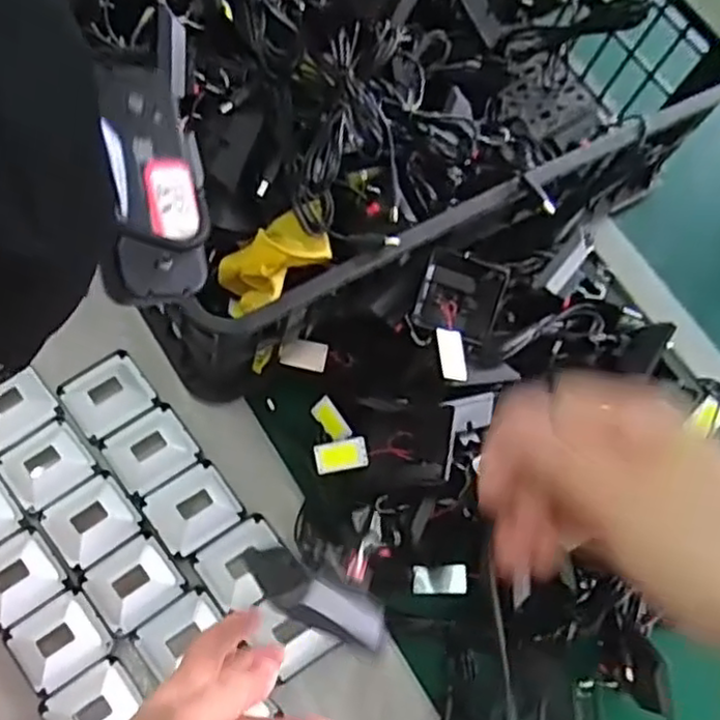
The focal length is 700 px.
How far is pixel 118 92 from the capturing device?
328 mm

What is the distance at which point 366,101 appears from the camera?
1.989ft

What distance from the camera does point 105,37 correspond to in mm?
643

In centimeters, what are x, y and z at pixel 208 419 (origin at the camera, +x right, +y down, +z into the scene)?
(-14.5, 5.6, 65.5)

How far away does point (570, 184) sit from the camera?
0.776 meters

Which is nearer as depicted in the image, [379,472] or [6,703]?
[6,703]

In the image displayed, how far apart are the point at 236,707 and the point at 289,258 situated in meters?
0.411

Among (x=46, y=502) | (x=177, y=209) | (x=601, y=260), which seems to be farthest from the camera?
(x=601, y=260)

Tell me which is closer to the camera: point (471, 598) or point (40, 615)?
point (40, 615)

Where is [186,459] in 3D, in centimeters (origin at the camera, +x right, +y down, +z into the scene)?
(-15.9, 9.1, 62.2)

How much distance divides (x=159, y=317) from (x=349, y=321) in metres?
0.182

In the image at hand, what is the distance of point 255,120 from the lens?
60.1cm

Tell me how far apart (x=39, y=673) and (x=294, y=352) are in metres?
0.367

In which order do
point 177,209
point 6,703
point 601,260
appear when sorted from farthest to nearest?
1. point 601,260
2. point 6,703
3. point 177,209

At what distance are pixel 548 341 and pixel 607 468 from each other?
17.73 inches

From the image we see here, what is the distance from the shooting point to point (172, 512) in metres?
0.592

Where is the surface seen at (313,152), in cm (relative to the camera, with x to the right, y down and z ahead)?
(-4.6, -16.3, 62.3)

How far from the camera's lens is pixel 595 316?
0.731m

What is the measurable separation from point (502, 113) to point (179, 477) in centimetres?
55.6

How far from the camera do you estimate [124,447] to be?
24.04 inches

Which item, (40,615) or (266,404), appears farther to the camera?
(266,404)

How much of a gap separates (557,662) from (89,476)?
44.4 centimetres

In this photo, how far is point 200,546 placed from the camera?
0.590m
